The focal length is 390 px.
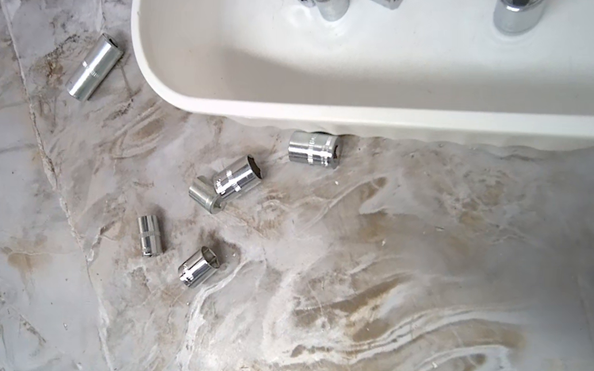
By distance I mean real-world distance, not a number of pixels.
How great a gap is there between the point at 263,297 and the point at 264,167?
0.073 meters

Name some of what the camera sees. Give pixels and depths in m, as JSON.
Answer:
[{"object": "marbled desktop", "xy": [391, 319], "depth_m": 0.196}]

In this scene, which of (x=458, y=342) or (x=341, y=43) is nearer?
(x=458, y=342)

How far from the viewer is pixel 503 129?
0.132 m

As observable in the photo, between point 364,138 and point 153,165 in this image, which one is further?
point 153,165

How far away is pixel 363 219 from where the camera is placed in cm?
21.0

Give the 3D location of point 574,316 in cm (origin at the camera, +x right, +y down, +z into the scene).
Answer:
(12.1, 5.4, 17.0)

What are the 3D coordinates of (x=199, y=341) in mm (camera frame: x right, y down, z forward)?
(-62, 93, 233)

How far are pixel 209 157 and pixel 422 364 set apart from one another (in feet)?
0.554

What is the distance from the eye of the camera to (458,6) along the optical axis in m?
0.209

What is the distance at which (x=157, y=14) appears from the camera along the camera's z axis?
20.7 cm

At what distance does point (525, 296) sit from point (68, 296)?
0.978 ft

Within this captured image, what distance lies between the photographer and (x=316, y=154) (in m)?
0.209

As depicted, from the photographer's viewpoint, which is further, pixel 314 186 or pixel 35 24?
pixel 35 24

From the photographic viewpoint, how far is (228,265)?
0.767 feet

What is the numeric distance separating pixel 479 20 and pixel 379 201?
0.093 meters

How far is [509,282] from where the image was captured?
7.12 inches

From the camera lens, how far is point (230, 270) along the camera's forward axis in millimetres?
233
